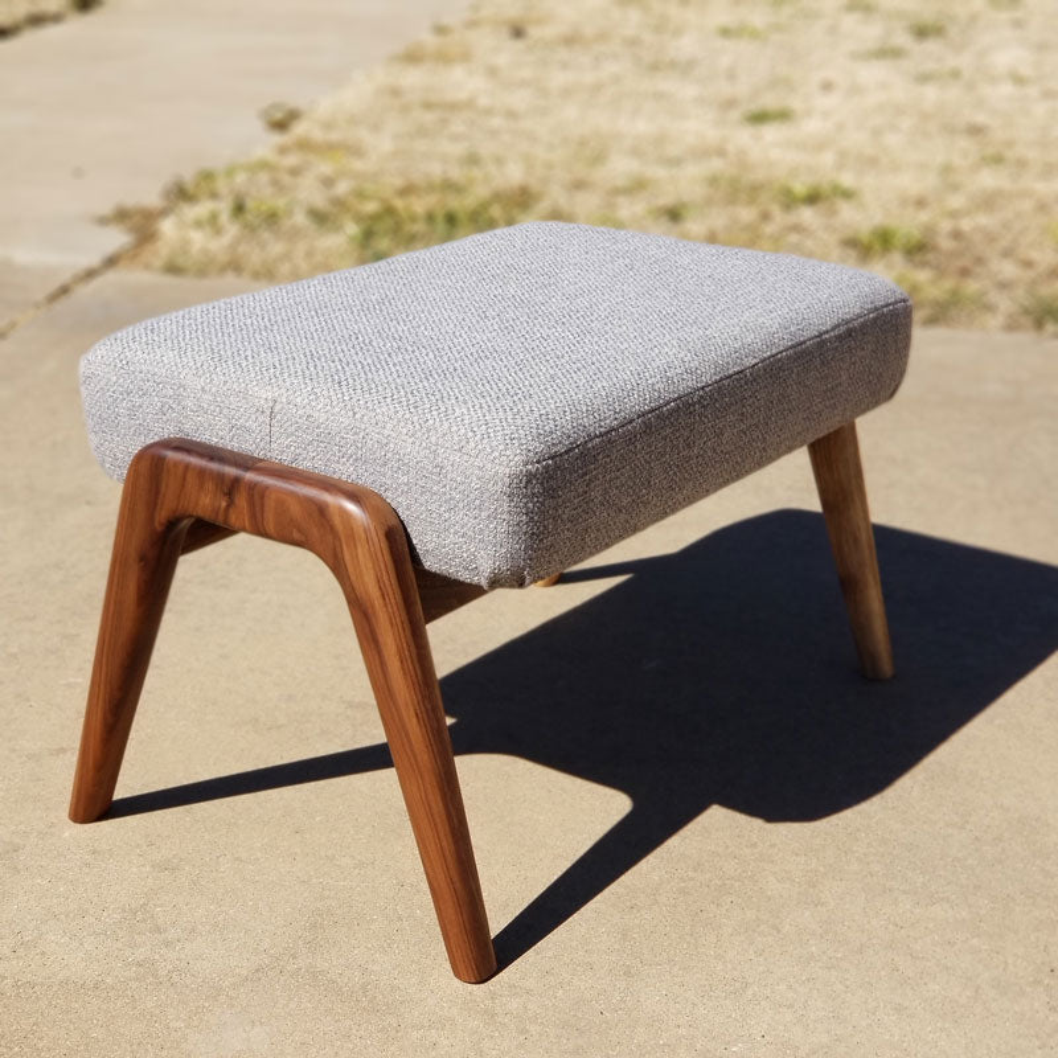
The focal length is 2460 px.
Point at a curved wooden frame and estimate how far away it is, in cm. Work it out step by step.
Pixel: (381, 620)
Edges: (103, 620), (884, 634)
Span in the image = sqrt((884 - 103)**2 + (634 - 620)**2) = 781 px
Real span ~ 56.4 cm
Depth = focal length * real span / span in the image = 2460 * 56.4 / 781 = 177.6 cm
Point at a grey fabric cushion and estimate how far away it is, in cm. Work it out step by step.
Pixel: (517, 382)
Edges: (87, 402), (901, 363)
Span in the image = sqrt((901 - 87)**2 + (402 - 363)**2) = 815 px
Real span ~ 59.6 cm
Depth = focal length * real span / span in the image = 2460 * 59.6 / 815 = 179.9 cm
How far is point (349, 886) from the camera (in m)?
1.900
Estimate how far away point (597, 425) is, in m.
1.699
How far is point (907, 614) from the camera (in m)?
2.388
